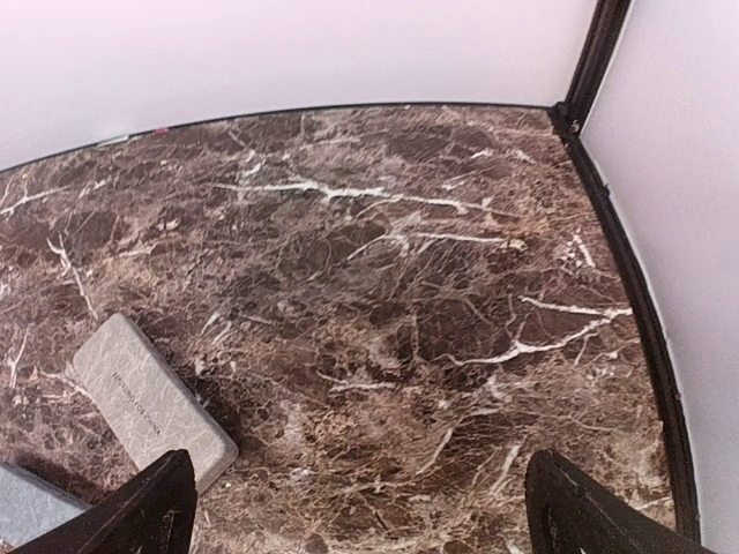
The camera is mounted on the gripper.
Next: point [91, 417] or point [545, 24], which is closer to the camera?
=> point [91, 417]
Say how far point [545, 24] is from point [91, 417]. (Unit: mm) No need to be exact.
=> 646
Is it point [121, 344] or point [67, 268] that's closer to the camera?
=> point [121, 344]
depth from camera for point [679, 383]
(Unit: mm) No need to be exact.
=> 283
Find the depth of point [65, 24]. (Unit: mm) No need to be exact.
=> 323
Give me the direct distance from point [67, 268] to point [121, 344]. (Unit: mm) No need to be exact.
=> 174
Give the 3D distance separating point [65, 24] and point [318, 154]. (Unit: mm) No need to be exact.
=> 375
